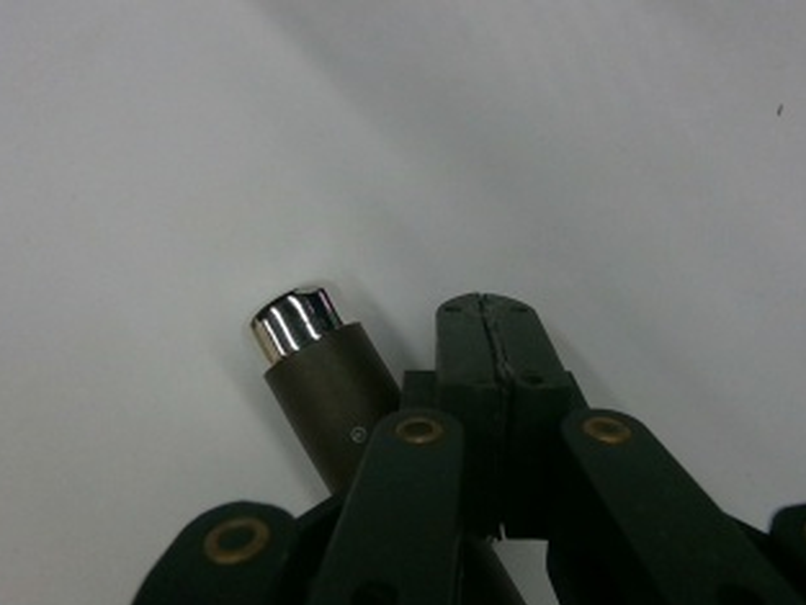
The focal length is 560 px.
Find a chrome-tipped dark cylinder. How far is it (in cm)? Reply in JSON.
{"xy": [315, 361], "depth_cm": 8.6}
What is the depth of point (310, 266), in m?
0.115
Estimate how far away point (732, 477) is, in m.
0.113
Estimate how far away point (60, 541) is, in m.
0.100
